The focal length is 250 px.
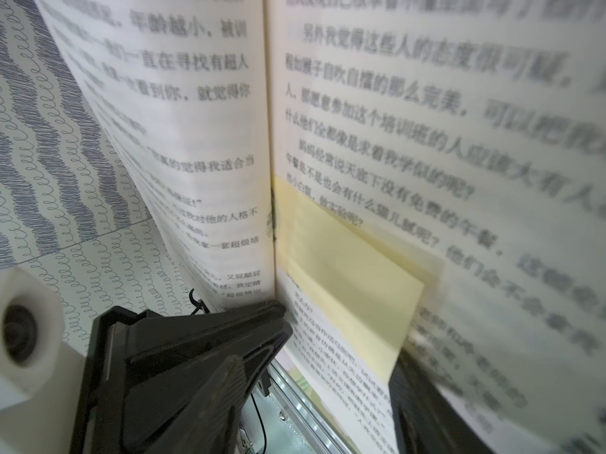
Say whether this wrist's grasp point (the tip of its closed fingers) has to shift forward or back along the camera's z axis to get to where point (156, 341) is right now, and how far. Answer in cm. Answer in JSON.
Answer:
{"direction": "forward", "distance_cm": 3.5}

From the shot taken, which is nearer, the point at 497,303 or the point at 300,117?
the point at 497,303

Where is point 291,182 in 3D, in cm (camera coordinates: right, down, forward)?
(-0.4, -1.7, 10.3)

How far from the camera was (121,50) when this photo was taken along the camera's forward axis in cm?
7.4

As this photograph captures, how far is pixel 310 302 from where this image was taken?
0.418 feet

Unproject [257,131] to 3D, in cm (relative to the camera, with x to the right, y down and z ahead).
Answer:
(-1.6, -3.2, 9.2)

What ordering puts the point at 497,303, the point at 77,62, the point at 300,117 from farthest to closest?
1. the point at 77,62
2. the point at 300,117
3. the point at 497,303

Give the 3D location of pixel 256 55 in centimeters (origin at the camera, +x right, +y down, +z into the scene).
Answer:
(-1.5, -5.0, 8.0)

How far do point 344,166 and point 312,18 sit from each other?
0.125 feet

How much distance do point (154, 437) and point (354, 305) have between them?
0.341 feet

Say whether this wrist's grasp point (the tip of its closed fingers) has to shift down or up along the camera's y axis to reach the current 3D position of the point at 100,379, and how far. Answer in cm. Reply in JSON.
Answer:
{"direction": "down", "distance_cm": 1.9}

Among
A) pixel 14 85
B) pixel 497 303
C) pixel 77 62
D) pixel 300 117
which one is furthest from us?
pixel 14 85

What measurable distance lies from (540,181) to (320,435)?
270 mm

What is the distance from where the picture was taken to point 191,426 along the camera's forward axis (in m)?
0.07

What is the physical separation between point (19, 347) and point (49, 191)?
51.9cm

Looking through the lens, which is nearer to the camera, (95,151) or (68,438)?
(68,438)

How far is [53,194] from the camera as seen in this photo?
18.14 inches

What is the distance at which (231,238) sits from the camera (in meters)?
0.12

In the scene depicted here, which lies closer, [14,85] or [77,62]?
[77,62]

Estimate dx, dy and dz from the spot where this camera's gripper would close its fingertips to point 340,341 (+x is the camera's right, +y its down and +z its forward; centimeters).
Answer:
(1.3, 0.1, 2.2)

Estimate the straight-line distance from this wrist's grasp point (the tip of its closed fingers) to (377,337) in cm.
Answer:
2.5

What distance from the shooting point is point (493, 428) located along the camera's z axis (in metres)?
0.07

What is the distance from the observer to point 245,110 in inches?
3.41

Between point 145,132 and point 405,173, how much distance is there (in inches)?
3.52

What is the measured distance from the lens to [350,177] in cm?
7.9

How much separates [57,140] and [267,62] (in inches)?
21.44

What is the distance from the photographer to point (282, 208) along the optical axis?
0.12 m
